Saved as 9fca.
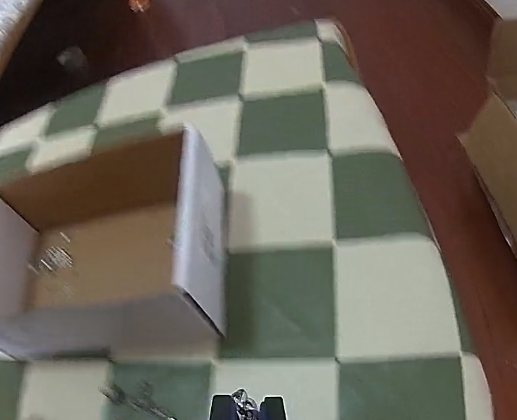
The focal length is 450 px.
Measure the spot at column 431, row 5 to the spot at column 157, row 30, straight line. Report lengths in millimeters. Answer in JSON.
{"value_mm": 888}
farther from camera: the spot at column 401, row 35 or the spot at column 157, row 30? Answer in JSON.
{"value": "spot at column 157, row 30"}
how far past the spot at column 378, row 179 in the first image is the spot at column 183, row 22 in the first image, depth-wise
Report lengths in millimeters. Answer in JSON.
{"value_mm": 1092}
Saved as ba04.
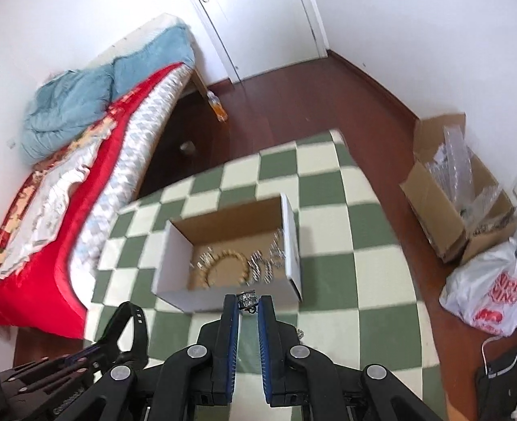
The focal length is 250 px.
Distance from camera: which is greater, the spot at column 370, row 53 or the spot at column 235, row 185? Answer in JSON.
{"value": "spot at column 370, row 53"}
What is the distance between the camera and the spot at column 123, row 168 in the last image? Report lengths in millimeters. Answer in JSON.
{"value_mm": 745}
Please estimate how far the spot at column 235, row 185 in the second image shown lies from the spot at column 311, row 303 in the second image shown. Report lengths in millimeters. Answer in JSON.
{"value_mm": 271}
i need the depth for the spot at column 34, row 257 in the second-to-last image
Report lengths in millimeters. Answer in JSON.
{"value_mm": 348}
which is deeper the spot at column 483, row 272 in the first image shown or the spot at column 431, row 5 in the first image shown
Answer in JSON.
{"value": "spot at column 431, row 5 in the first image shown"}
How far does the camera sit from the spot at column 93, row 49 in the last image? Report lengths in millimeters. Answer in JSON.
{"value_mm": 1572}
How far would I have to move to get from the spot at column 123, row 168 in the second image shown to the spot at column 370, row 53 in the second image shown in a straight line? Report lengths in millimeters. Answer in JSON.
{"value_mm": 1473}
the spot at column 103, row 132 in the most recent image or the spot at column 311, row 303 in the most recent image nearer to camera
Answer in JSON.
{"value": "spot at column 311, row 303 in the most recent image"}
